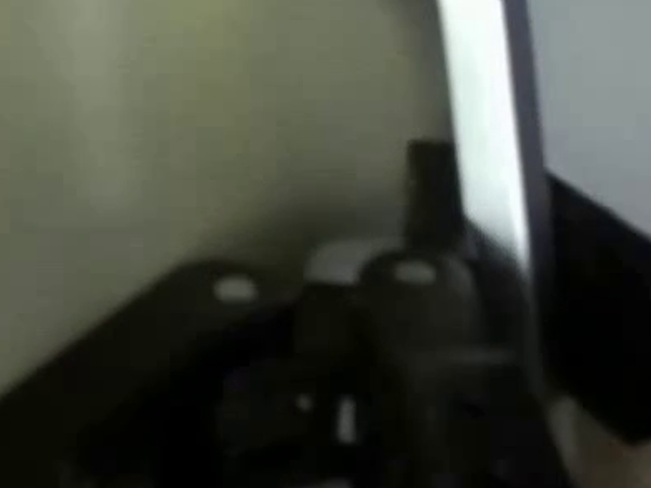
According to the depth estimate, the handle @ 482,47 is fifteen centimetres from the camera.
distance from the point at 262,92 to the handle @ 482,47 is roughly four centimetres
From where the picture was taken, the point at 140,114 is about sixteen centimetres away.
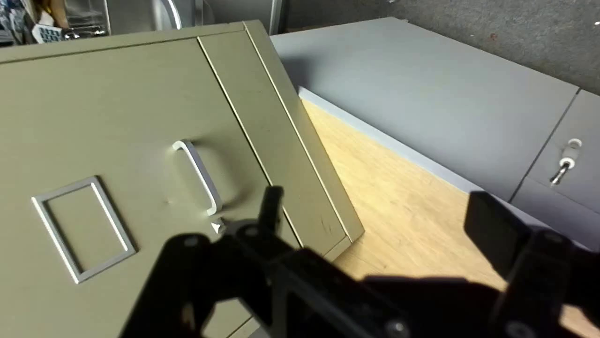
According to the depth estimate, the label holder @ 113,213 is thirty-six centimetres from the camera.
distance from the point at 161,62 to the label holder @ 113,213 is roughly nineteen centimetres
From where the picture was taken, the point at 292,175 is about fifty-one centimetres away.
